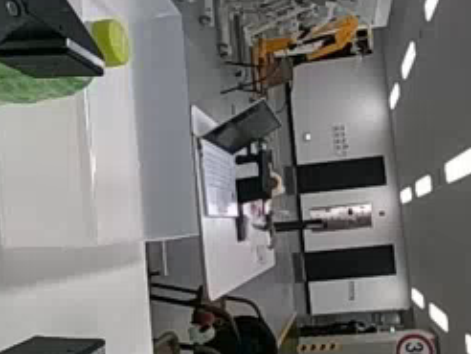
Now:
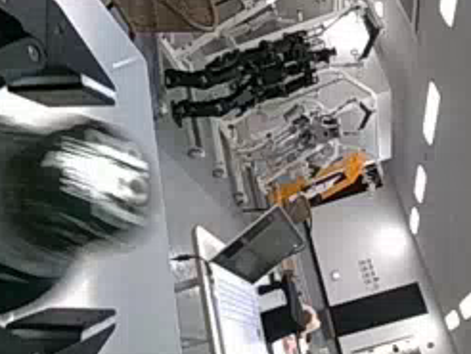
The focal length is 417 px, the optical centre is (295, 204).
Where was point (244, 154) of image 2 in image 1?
[233, 1]
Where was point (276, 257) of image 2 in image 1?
[256, 135]
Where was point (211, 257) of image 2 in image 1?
[202, 134]
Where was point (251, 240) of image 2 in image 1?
[237, 122]
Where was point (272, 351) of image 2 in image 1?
[242, 210]
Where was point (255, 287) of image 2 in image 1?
[234, 157]
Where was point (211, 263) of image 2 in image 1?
[201, 139]
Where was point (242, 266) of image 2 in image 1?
[225, 142]
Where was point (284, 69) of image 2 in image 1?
out of view
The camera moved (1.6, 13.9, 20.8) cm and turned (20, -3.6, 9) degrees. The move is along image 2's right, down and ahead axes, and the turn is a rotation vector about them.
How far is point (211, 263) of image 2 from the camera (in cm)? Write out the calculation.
In image 1: (201, 139)
Lens distortion: small
Without the rotation = (201, 139) rotated by (-20, 3.6, -9) degrees = (230, 299)
Shift in y = 299 − 263 = 36 px
Pixels from centre = 299 − 204 = 95 px
Depth = (focal length × move down − pixels from centre × move ahead) ÷ shift = (417 × 13.9 − 95 × 20.8) ÷ 36 = (5796.3 − 1976) ÷ 36 = 3820.3 ÷ 36 = 106.1 cm
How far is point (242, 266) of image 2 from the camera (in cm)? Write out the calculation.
In image 1: (225, 142)
Lens distortion: small
Without the rotation = (225, 142) rotated by (-20, 3.6, -9) degrees = (254, 298)
Shift in y = 298 − 266 = 32 px
Pixels from centre = 298 − 204 = 94 px
Depth = (focal length × move down − pixels from centre × move ahead) ÷ shift = (417 × 13.9 − 94 × 20.8) ÷ 32 = (5796.3 − 1955.2) ÷ 32 = 3841.1 ÷ 32 = 120.0 cm
